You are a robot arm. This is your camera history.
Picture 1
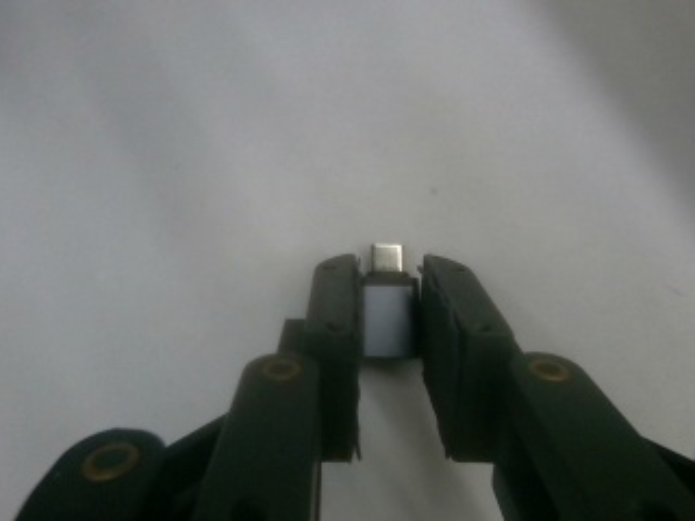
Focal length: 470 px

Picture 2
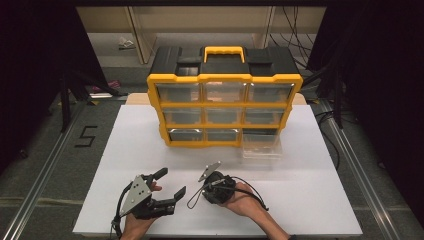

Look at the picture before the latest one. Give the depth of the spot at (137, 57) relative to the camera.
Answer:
0.129 metres
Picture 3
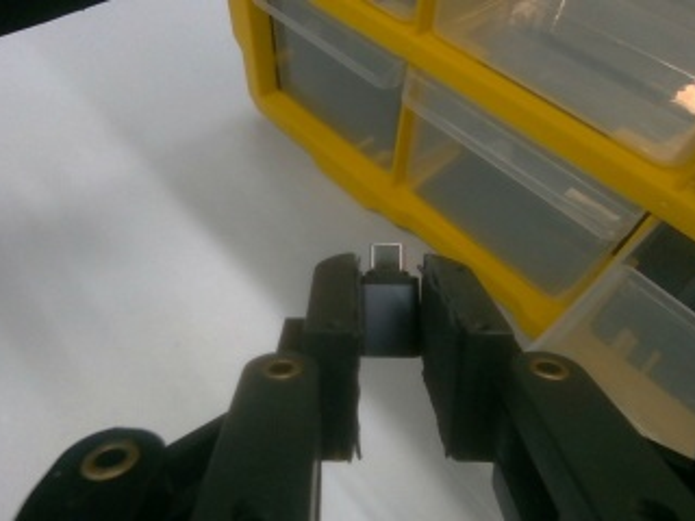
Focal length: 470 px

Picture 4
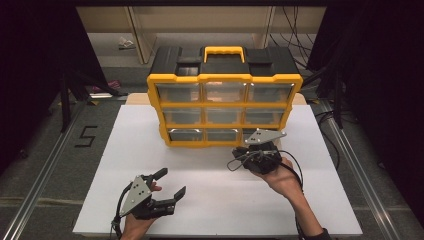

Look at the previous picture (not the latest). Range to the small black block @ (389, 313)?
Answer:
0.089 metres
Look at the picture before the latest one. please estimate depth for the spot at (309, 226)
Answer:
0.296 metres
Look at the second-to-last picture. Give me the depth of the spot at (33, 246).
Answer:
0.280 metres
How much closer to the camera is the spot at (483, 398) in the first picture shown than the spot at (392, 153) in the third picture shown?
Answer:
0.207 metres
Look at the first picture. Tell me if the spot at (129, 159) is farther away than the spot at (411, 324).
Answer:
yep
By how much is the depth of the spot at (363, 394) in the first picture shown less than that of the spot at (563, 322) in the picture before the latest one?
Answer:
0.038 metres
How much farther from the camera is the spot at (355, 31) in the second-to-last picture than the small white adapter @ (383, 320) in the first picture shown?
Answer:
0.141 metres
